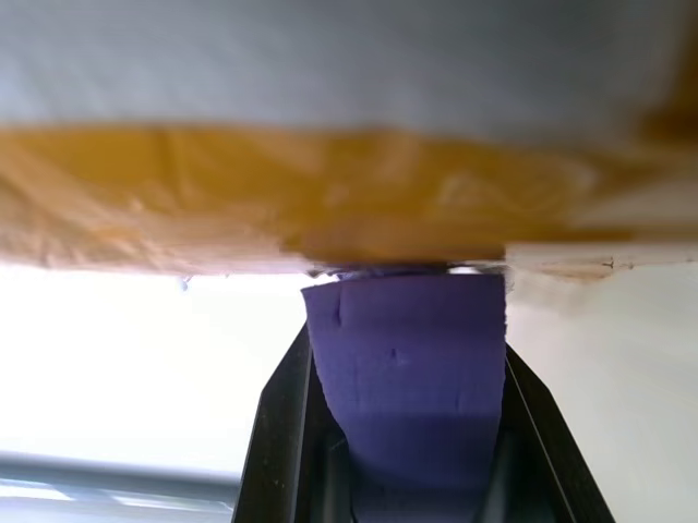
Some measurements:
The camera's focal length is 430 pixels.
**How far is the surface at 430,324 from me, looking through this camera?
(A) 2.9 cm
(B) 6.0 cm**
(B) 6.0 cm

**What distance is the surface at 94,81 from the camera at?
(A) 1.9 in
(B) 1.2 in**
(A) 1.9 in

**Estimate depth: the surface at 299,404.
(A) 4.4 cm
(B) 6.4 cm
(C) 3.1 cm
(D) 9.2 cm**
(B) 6.4 cm

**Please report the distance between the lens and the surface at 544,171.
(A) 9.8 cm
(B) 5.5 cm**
(B) 5.5 cm

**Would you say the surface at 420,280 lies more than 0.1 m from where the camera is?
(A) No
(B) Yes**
(A) No

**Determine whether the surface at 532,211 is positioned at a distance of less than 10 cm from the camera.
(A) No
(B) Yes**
(B) Yes

